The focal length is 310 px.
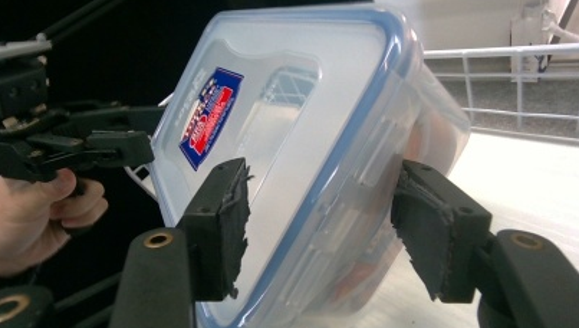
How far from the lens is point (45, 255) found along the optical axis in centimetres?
29.5

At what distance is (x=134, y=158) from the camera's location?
22.2cm

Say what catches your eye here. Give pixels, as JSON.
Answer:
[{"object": "container", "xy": [292, 137]}]

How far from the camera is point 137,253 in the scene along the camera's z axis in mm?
65

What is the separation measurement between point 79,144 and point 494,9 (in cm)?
160.6

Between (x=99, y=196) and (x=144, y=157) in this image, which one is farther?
(x=99, y=196)

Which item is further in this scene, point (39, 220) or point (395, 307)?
point (395, 307)

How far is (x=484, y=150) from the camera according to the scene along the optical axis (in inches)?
16.34

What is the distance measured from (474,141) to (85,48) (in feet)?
3.605

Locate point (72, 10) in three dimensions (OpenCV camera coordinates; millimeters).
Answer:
(-641, -453, 927)

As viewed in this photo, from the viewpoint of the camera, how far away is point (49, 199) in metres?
0.244

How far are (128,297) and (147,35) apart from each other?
123.2 cm

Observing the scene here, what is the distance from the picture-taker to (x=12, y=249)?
268 millimetres

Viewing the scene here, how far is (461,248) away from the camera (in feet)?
0.249

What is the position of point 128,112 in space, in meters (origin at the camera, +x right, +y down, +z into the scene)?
(-0.137, -0.044, 0.268)

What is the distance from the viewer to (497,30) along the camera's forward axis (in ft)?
4.410

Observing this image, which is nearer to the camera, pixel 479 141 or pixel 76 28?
pixel 479 141

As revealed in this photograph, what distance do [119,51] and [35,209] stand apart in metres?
0.970
